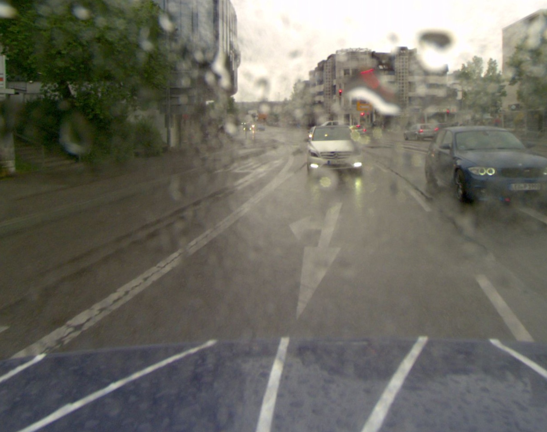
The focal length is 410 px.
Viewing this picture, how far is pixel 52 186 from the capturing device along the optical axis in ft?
38.8

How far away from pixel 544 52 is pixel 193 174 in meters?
35.8

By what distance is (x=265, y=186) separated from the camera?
11.5 m

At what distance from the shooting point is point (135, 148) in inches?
860

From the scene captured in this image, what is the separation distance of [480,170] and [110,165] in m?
14.5

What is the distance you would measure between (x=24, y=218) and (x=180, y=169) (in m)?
7.78

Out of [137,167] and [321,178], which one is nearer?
[321,178]

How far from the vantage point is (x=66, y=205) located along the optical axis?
875 cm

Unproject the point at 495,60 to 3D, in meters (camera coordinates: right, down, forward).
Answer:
(26.42, -18.34, 44.86)

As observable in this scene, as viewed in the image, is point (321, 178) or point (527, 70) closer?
point (321, 178)

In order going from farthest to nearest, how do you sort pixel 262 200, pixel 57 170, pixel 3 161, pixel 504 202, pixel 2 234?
1. pixel 57 170
2. pixel 3 161
3. pixel 262 200
4. pixel 504 202
5. pixel 2 234

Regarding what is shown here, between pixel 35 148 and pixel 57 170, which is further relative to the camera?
pixel 35 148

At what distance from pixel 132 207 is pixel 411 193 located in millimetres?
6363

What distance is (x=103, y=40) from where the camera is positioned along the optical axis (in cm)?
1359

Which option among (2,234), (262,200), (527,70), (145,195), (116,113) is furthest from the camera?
(527,70)

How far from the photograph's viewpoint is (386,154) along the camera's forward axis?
20669 mm

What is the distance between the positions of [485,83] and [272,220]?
1853 inches

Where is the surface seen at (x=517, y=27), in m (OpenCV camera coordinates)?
(32.62, -24.88, 49.58)

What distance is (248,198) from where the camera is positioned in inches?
378

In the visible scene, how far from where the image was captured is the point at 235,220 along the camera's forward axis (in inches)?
292

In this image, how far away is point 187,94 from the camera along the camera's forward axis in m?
26.2

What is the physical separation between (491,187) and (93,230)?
7.13 metres

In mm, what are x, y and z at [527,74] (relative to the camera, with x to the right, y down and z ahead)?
(21451, -11786, 31992)
